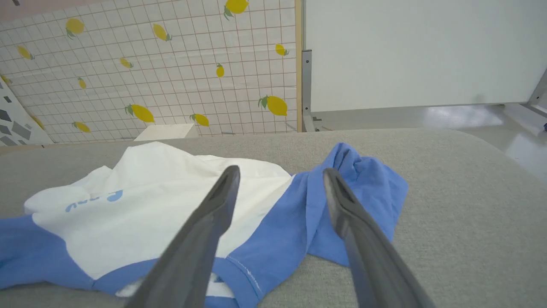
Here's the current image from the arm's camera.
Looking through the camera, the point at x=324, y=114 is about 109.4 cm away.
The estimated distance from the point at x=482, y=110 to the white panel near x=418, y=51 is 59.8 cm.
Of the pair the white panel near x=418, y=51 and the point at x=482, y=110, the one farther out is the point at x=482, y=110.
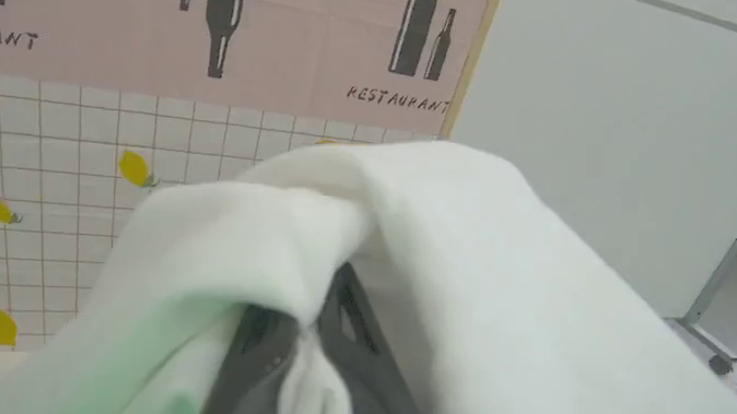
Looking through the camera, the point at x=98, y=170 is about 70.6 cm away.
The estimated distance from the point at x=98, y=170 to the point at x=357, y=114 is 38.3 cm.
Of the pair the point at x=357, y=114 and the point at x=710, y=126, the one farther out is the point at x=710, y=126.
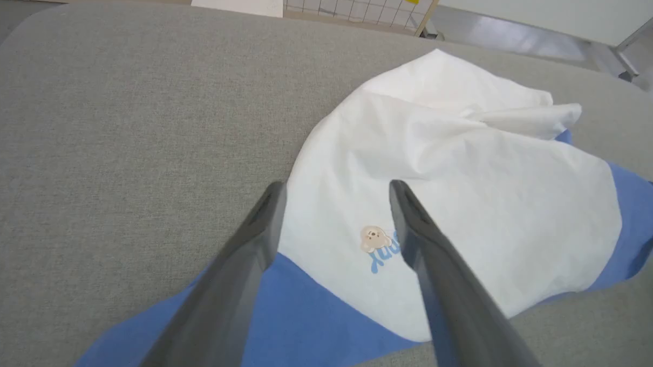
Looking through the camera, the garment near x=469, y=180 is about 23.6 cm away.
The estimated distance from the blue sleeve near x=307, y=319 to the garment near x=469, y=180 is 18.0 cm.
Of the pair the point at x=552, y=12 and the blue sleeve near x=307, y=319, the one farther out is the point at x=552, y=12.
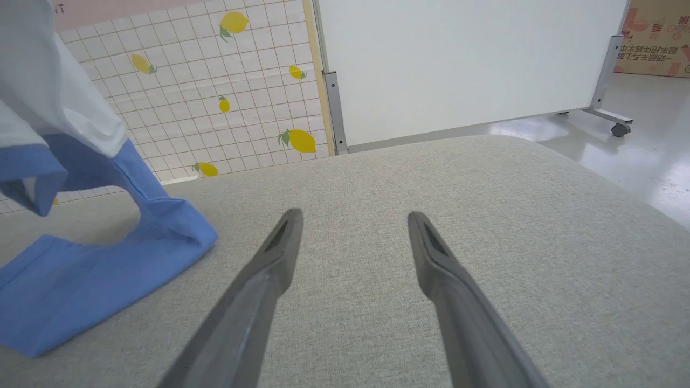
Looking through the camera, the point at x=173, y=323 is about 18.6 cm away.
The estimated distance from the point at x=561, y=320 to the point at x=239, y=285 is 20.0 cm.
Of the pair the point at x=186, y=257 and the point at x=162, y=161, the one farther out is the point at x=162, y=161.
